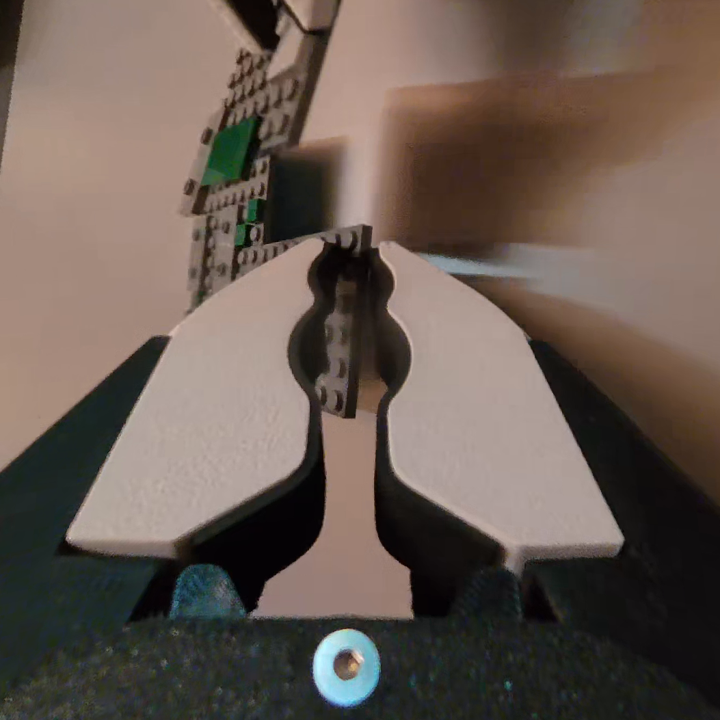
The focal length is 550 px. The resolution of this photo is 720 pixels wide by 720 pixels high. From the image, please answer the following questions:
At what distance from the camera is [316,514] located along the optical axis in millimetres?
81

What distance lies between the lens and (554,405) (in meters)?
0.084

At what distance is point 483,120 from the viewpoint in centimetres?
16.7

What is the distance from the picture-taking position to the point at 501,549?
67mm

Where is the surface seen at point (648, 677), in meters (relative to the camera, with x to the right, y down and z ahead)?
(0.026, 0.027, 0.054)

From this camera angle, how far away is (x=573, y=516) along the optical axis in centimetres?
7.0

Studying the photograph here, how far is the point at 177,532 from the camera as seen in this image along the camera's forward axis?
0.219 feet

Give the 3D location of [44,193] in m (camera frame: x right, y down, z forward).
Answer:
(-0.194, -0.104, 0.326)

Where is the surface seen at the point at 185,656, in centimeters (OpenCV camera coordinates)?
(-1.6, 2.6, 5.4)

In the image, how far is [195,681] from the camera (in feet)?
0.171

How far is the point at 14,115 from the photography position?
0.354 m

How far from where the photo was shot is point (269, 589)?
0.216 metres
